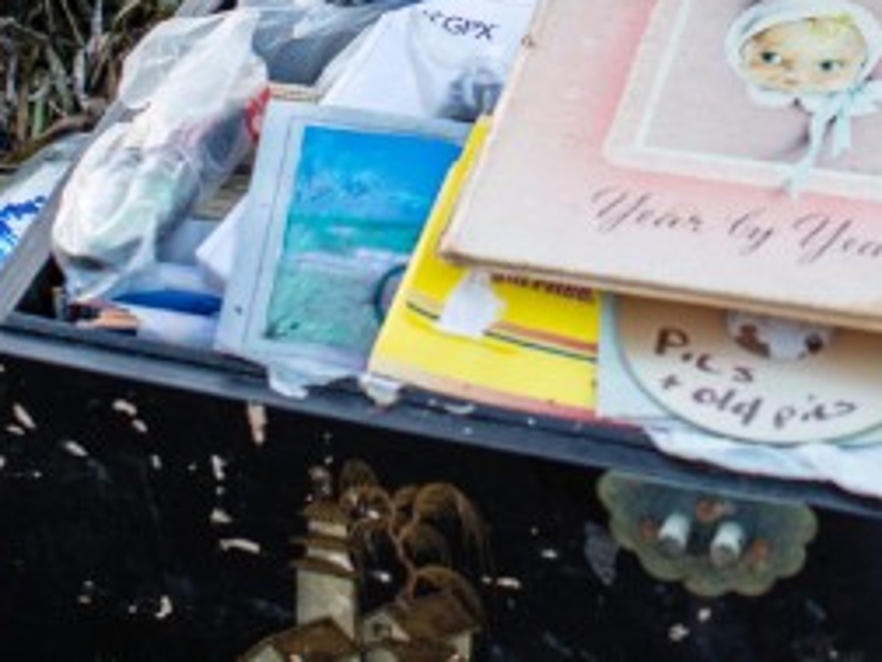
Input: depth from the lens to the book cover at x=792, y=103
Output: about 140.3 centimetres
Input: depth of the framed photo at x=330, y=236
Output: about 140.6 centimetres
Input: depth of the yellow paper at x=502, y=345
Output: about 135.7 centimetres
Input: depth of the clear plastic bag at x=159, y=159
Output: about 143.4 centimetres
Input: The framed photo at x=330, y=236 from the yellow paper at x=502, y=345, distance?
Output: about 8.6 centimetres
